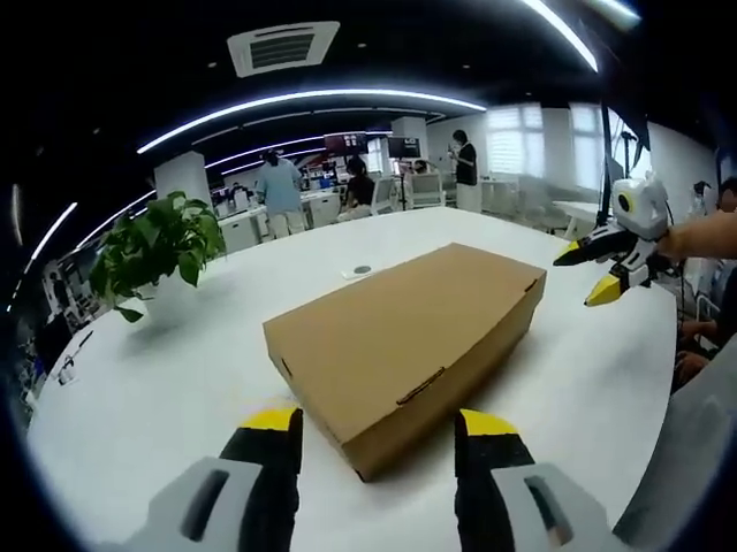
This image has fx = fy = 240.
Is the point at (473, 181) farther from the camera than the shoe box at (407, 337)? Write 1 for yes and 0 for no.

1

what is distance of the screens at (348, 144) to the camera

Around 2.71 m.

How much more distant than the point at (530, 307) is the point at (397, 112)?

Around 4.14 m.

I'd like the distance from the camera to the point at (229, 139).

Around 3.83 m.

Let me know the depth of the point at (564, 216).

Around 1.97 m.

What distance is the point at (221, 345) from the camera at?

Around 0.34 m.

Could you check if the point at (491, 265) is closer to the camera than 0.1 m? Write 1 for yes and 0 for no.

0

